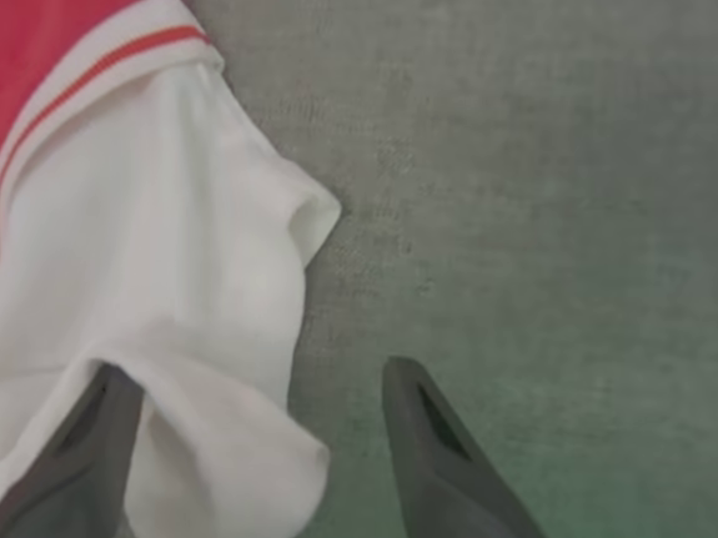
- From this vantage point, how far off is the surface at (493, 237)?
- Measured from the camera, the surface at (493, 237) is 5.4 in away.
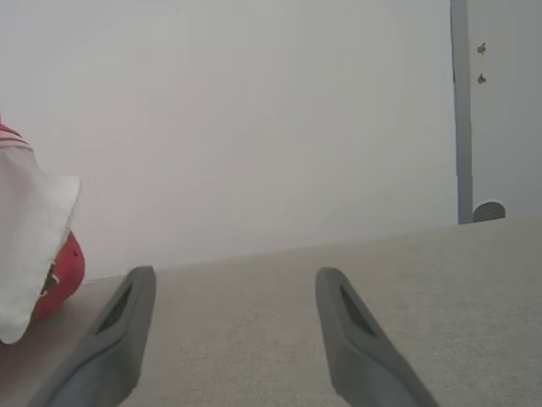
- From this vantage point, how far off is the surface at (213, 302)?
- Measured from the camera, the surface at (213, 302) is 13.7 in away.
